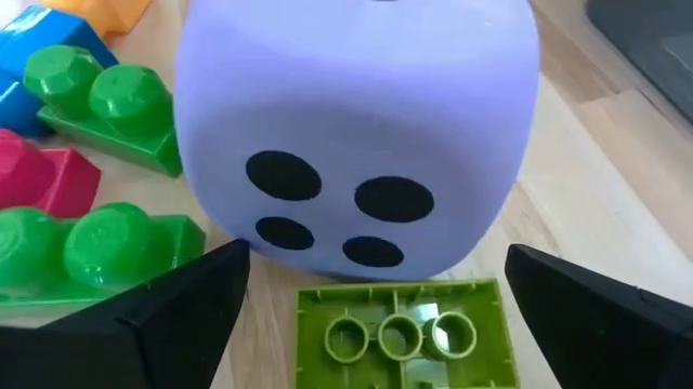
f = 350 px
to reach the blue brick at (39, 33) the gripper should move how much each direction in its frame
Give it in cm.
Left by 14.7 centimeters, up by 6.9 centimeters and forward by 7.4 centimeters
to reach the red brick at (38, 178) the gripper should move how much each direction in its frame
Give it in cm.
Left by 12.6 centimeters, up by 1.6 centimeters and forward by 2.8 centimeters
